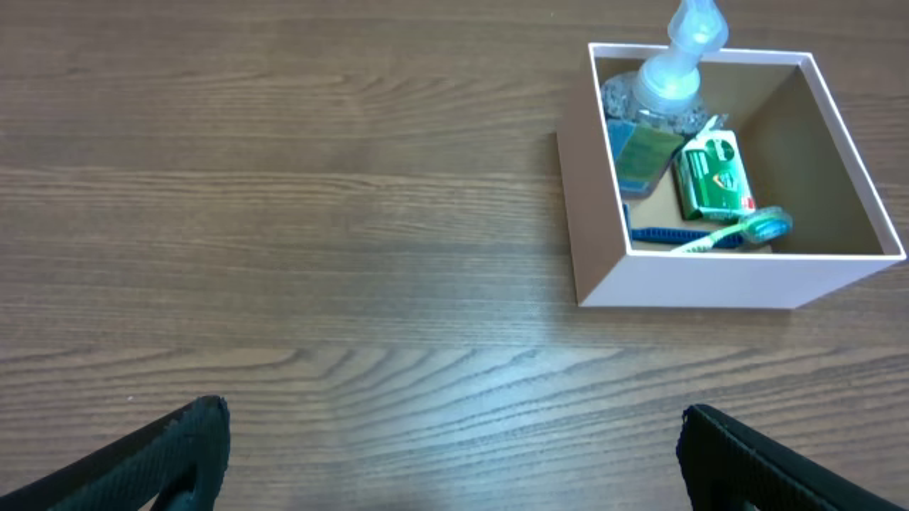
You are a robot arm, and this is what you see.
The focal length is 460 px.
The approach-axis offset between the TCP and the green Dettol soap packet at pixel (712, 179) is 322 millimeters.
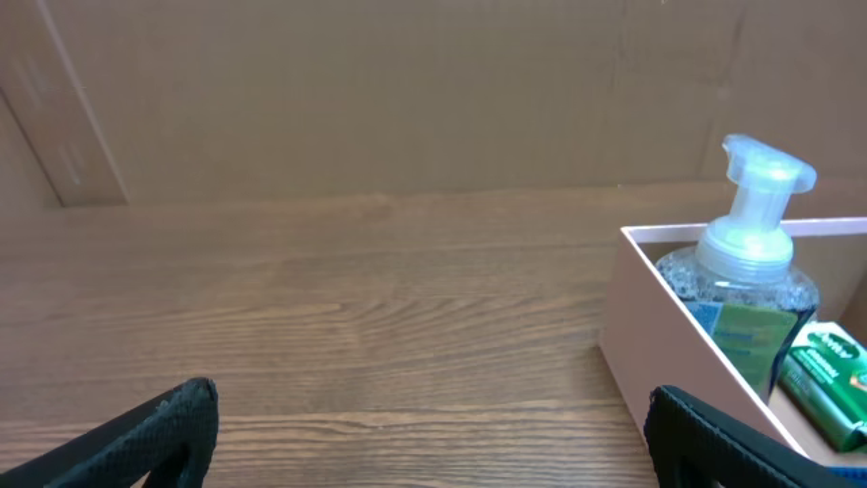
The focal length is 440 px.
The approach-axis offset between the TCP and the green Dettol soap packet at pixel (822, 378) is 137 millimeters.
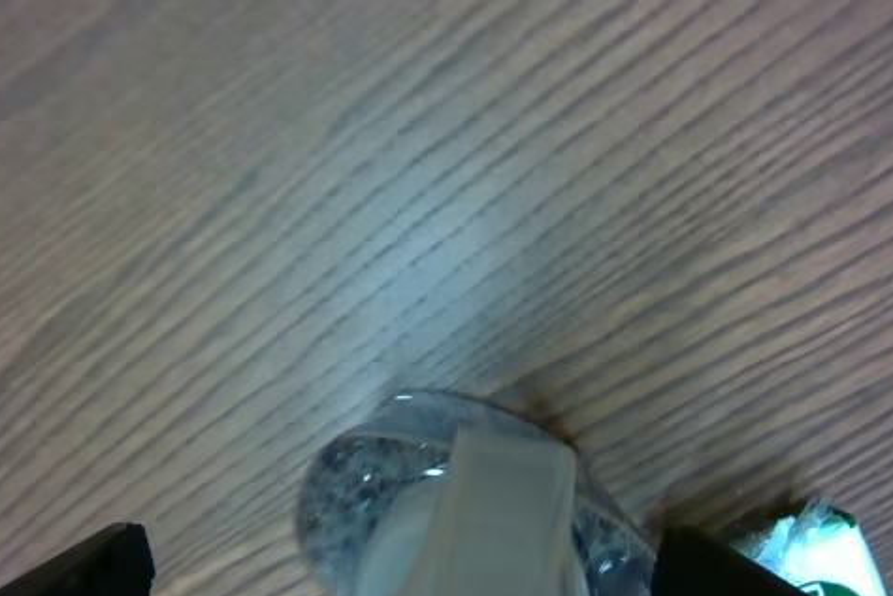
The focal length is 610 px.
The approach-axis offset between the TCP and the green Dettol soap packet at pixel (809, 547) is 72 millimeters.
